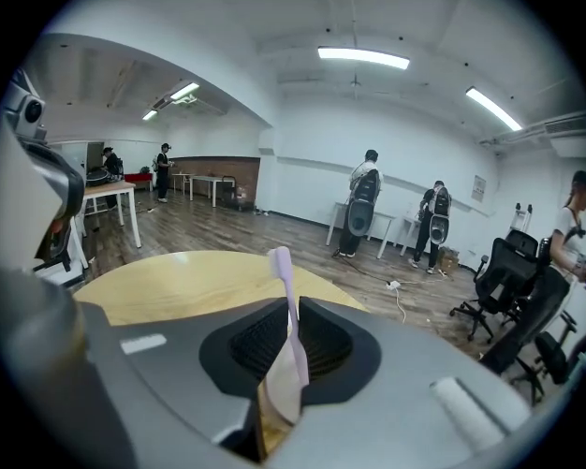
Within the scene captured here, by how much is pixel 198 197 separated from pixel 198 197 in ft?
0.566

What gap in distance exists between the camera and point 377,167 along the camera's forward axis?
2.475 metres

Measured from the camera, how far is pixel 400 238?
8.818ft

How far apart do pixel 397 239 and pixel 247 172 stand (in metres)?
4.055

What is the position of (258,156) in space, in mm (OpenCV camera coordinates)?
(-883, -1995, 3324)

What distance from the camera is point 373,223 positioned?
9.344 ft

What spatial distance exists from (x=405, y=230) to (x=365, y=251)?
127.5cm

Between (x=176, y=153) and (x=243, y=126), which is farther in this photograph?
(x=176, y=153)

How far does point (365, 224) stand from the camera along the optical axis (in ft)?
5.545

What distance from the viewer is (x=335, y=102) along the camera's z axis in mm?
2292

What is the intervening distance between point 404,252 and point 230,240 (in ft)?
10.869

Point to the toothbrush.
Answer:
(285, 275)

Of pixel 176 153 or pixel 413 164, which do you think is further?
pixel 176 153

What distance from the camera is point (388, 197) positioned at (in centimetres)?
258.7

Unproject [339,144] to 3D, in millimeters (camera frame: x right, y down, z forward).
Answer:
(968, -1884, 2591)

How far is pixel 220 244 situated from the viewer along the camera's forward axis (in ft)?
5.818

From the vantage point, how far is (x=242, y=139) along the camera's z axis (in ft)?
10.841

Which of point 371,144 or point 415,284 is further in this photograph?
point 371,144
